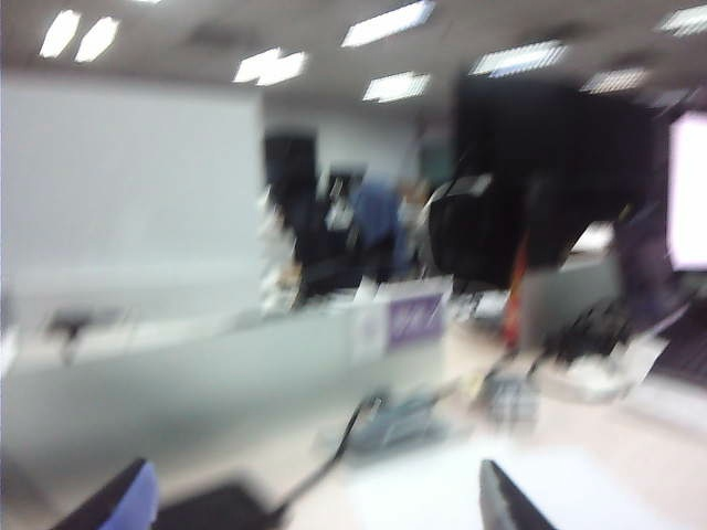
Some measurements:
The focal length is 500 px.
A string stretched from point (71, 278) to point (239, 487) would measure 32.5 cm.
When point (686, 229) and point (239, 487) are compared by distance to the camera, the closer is point (239, 487).
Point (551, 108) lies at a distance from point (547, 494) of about 83.8 cm.
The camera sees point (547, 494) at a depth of 52.3 cm.
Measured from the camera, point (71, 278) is 61.5 cm away.
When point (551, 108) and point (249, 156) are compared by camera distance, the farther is point (551, 108).
